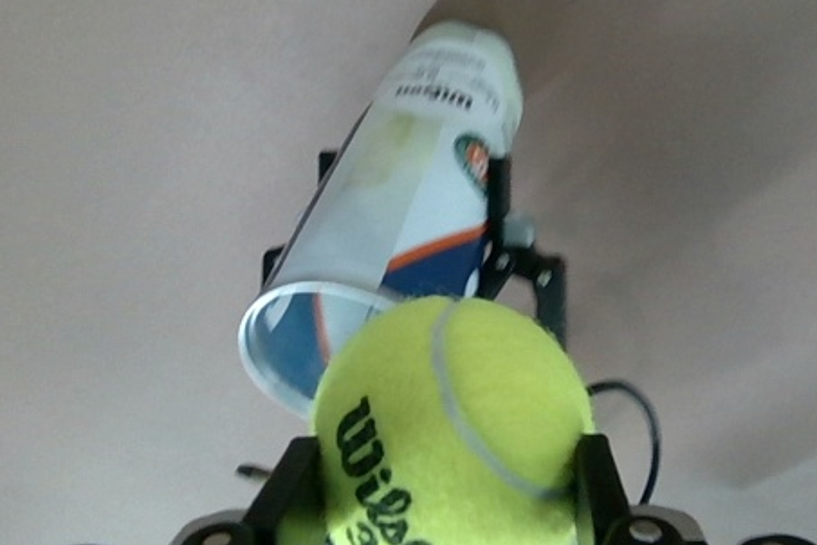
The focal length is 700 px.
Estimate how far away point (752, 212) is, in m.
0.426
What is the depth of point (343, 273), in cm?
21.8
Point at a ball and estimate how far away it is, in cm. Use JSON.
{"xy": [451, 446], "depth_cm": 12.9}
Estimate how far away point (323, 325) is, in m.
0.284
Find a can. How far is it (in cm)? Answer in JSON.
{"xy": [399, 235], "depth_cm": 23.5}
